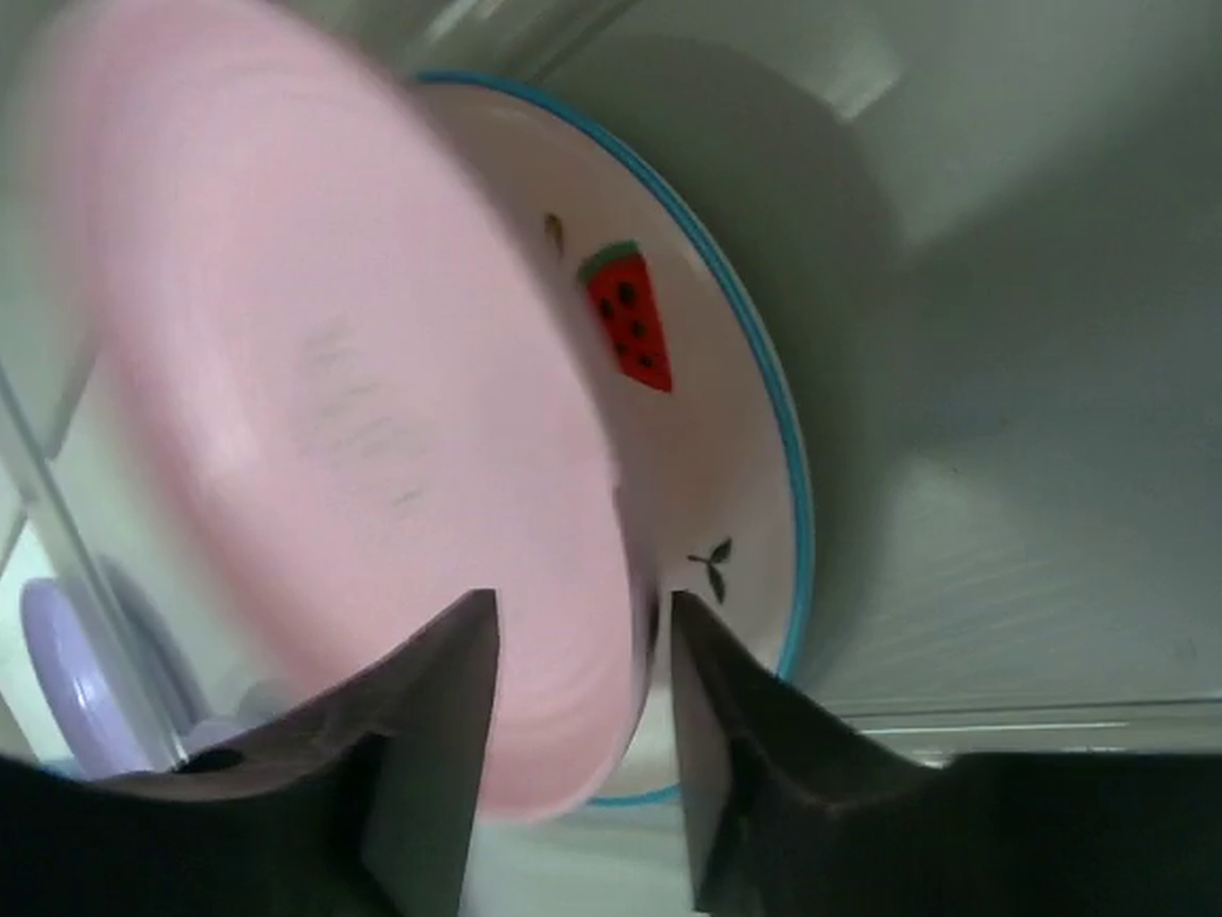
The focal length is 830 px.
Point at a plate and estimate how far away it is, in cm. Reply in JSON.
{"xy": [706, 411], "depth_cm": 18.4}
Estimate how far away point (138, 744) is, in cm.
58.1
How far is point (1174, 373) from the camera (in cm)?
14.3
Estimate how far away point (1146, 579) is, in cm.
15.7
